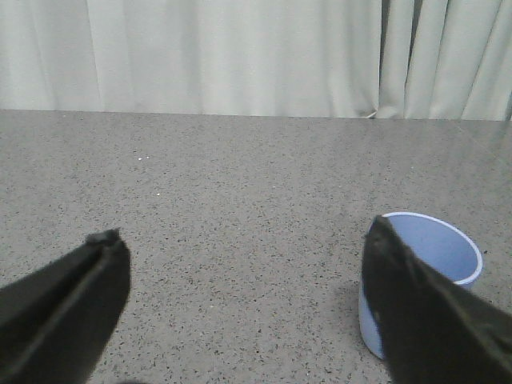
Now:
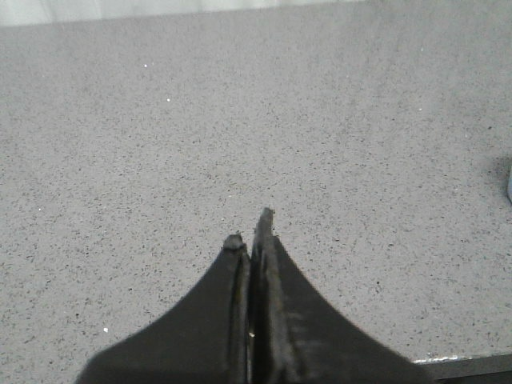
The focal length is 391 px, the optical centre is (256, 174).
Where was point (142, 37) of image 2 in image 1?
[140, 131]
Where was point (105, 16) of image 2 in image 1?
[107, 109]
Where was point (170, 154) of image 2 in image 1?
[152, 251]
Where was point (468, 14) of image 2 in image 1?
[453, 138]
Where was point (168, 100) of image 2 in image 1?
[157, 194]
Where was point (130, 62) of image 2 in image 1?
[124, 153]
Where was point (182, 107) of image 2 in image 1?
[171, 203]
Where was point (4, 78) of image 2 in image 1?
out of view
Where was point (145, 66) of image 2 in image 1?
[139, 158]
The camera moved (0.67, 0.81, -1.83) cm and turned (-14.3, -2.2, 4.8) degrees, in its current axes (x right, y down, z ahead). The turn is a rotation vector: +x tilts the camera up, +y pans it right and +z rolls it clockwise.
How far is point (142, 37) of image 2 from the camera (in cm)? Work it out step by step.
Same point in image 1: (140, 131)
Lens distortion: small
With the camera's turn undone = (140, 131) rotated by (14.3, 2.2, -4.8) degrees = (142, 38)
Shift in y = 38 − 37 = 1 px, too small to triangulate
Estimated depth ≈ 67.6 cm
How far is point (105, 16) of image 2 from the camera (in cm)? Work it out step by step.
Same point in image 1: (107, 109)
Lens distortion: small
With the camera's turn undone = (107, 109) rotated by (14.3, 2.2, -4.8) degrees = (105, 17)
Shift in y = 17 − 16 = 1 px, too small to triangulate
Estimated depth ≈ 73.1 cm
